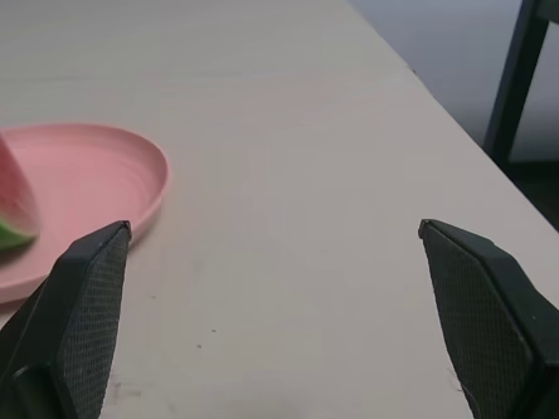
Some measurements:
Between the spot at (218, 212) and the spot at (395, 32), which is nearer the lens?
I'd say the spot at (218, 212).
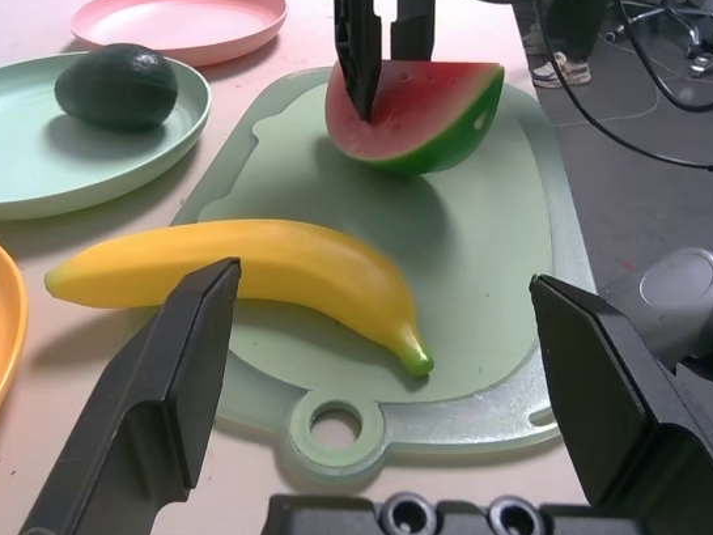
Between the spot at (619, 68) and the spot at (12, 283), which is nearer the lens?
I'd say the spot at (12, 283).
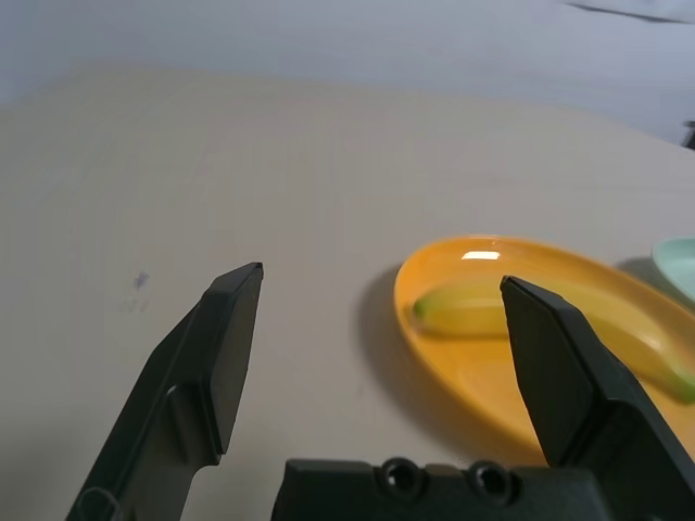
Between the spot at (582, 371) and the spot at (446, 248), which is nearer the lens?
I'd say the spot at (582, 371).
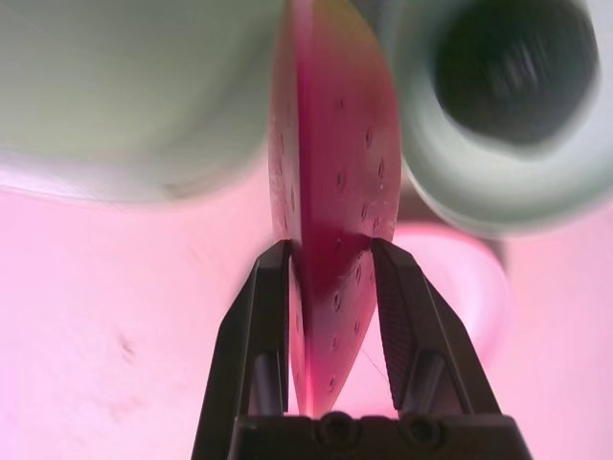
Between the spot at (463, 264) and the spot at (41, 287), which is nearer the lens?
I'd say the spot at (41, 287).
